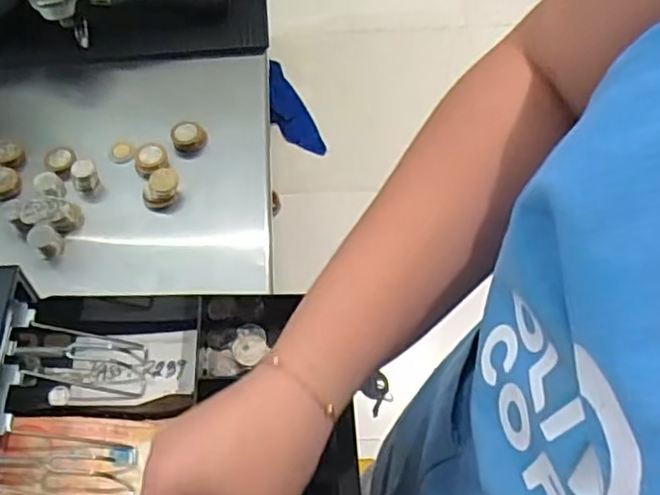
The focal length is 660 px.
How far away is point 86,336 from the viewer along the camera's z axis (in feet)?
1.49

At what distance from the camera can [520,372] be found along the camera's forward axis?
275 mm

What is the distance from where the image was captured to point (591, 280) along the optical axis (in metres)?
0.20

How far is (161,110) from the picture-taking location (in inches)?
30.59

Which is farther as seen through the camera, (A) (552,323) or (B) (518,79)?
(B) (518,79)

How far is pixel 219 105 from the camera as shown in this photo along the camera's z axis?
801mm

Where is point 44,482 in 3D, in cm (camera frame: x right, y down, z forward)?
(-18.2, 15.0, 39.9)

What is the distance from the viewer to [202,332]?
0.47 meters

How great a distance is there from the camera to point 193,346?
18.43 inches

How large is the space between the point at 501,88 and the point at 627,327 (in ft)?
0.59

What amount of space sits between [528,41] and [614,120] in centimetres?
14.5

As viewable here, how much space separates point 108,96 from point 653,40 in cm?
66.2

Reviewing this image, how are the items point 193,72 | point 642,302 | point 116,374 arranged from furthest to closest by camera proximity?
point 193,72 > point 116,374 > point 642,302

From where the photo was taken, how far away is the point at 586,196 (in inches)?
7.96

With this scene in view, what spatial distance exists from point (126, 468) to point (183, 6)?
513 millimetres

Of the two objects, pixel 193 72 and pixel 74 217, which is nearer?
pixel 74 217

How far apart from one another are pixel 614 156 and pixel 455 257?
0.426 ft

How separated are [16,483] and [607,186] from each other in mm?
376

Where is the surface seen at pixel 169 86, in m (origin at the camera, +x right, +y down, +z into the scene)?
(-0.187, -0.187, 0.741)

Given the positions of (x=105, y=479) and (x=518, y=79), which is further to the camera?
(x=105, y=479)

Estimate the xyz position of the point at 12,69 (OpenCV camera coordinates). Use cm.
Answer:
(-36.0, -20.1, 69.9)

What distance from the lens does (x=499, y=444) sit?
283mm

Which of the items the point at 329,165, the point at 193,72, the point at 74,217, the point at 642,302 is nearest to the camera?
the point at 642,302
